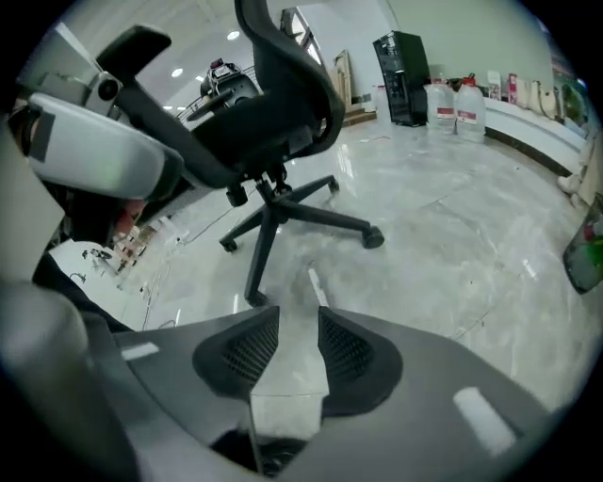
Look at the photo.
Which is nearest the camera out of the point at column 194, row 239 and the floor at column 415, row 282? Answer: the floor at column 415, row 282
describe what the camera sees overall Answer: It's an indoor room with a shiny, pale floor and a swivel chair on casters in front of the gripper. A dark cabinet-like box and clear plastic jugs are near the far wall, with assorted items on a white ledge to the right. Two dark gripper fingers with textured pads are at the bottom.
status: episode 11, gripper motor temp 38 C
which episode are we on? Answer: We're on episode 11.
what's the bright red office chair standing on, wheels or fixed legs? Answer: The office chair is black, not red, and it stands on a wheeled base.
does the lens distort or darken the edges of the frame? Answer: Yes, it's a wide fisheye-style view with curved lines and dark corners.
